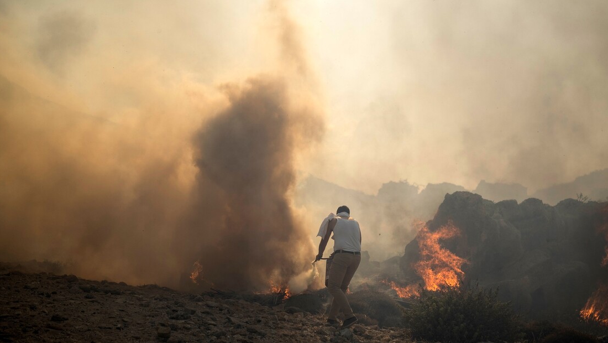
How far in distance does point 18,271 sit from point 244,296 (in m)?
6.13

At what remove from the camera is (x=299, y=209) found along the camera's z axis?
18.7m

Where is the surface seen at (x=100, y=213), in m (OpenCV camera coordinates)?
(-9.13, 1.90, 16.83)

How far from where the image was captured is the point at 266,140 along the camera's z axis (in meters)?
18.7

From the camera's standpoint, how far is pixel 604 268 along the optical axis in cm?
2009

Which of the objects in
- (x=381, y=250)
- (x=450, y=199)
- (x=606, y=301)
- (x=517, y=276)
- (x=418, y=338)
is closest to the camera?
(x=418, y=338)

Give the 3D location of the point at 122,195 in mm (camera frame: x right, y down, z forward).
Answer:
(-8642, 1149, 17874)

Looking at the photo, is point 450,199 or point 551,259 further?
point 450,199

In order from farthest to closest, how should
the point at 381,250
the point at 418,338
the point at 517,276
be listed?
the point at 381,250 → the point at 517,276 → the point at 418,338

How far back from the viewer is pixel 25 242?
50.7 feet

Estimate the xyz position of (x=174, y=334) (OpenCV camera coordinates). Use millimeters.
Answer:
(-2203, 2767, 6363)

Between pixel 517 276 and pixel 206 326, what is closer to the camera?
pixel 206 326

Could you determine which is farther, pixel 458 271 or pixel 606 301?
pixel 458 271

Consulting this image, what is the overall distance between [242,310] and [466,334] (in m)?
5.38

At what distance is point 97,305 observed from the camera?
7347mm

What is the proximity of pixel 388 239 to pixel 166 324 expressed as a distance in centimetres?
5337

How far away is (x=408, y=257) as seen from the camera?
1137 inches

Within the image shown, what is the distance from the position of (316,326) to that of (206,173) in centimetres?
1047

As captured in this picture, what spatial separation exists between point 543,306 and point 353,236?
17000mm

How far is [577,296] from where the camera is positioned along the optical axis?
19453mm

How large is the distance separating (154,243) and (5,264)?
6216mm

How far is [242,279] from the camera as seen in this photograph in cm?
1542

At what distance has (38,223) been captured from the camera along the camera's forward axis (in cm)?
1586
